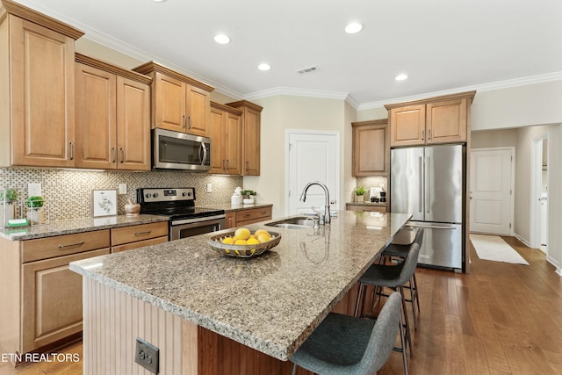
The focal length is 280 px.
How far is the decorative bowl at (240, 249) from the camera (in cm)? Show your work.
Edge pixels: (208, 240), (279, 242)
Actual size ≈ 31.5 cm
Size in pixels = √((279 − 208)² + (242 − 240)²) = 71 px
Distance from the camera = focal length × actual size ÷ size in pixels = 280 × 31.5 ÷ 71 = 124.2 cm
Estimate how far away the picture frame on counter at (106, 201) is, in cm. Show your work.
Edge pixels: (104, 189), (104, 217)
Actual size ≈ 27.3 cm
Size in pixels = 217 − 189 = 28 px
Distance from the camera = focal length × actual size ÷ size in pixels = 280 × 27.3 ÷ 28 = 273.0 cm
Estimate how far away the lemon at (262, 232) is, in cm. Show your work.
Edge pixels: (254, 233), (271, 235)
Actual size ≈ 8.5 cm
Size in pixels = √((271 − 254)² + (235 − 233)²) = 17 px
Distance from the camera = focal length × actual size ÷ size in pixels = 280 × 8.5 ÷ 17 = 140.0 cm
